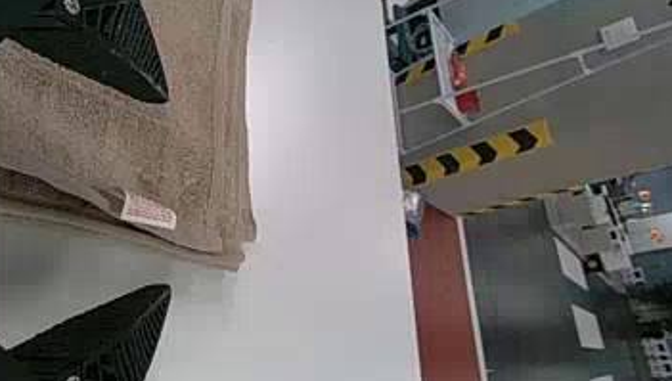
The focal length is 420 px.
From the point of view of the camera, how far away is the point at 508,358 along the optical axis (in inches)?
124.96

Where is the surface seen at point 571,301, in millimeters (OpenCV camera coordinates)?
(3235, 1529, 5735)

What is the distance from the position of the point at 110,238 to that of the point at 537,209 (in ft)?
20.09

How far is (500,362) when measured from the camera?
304.4 centimetres

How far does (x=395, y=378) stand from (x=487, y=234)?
11.433 ft

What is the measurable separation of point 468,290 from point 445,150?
122.3 cm

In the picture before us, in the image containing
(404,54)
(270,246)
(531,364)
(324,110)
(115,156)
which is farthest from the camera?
(531,364)

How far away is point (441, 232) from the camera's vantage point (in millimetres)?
2818

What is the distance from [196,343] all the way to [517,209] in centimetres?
502.2

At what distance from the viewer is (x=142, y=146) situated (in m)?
0.23

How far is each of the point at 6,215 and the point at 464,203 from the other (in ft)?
8.75

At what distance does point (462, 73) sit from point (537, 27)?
0.46 metres

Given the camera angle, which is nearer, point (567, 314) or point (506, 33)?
point (506, 33)

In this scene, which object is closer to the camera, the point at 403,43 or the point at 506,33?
the point at 506,33

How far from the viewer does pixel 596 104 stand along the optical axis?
5.925 ft

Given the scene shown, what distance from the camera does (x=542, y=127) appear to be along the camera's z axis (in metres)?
1.93

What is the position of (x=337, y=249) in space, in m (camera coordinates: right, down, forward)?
(0.001, 0.051, 0.361)

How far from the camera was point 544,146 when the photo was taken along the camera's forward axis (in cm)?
197.9

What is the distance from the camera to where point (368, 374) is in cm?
34.8

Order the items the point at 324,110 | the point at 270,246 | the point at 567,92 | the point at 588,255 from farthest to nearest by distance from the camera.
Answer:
the point at 588,255 → the point at 567,92 → the point at 324,110 → the point at 270,246

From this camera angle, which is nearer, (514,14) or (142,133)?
(142,133)

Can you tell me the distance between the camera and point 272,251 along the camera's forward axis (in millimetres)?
299

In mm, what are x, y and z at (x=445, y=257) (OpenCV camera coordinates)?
(724, 446, 2776)
